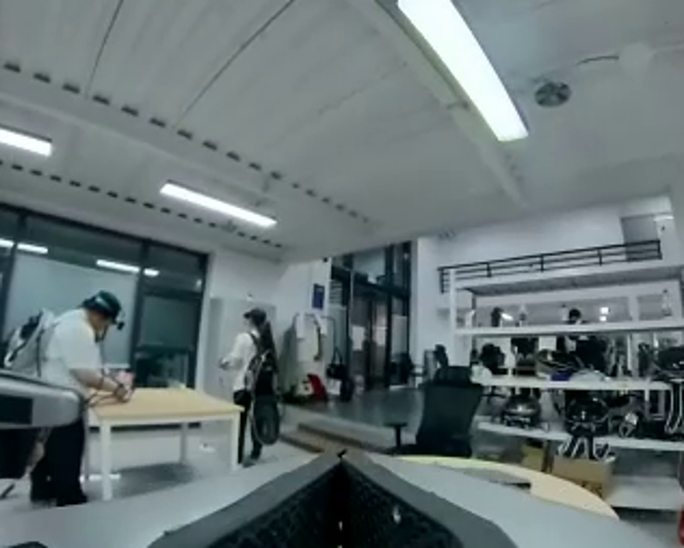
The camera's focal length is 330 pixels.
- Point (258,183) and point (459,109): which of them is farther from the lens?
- Point (258,183).
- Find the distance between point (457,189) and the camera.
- 3.24 meters.
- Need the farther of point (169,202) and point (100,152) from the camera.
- Point (169,202).
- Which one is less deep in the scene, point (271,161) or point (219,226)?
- Point (271,161).
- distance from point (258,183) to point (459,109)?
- 1.94 meters.
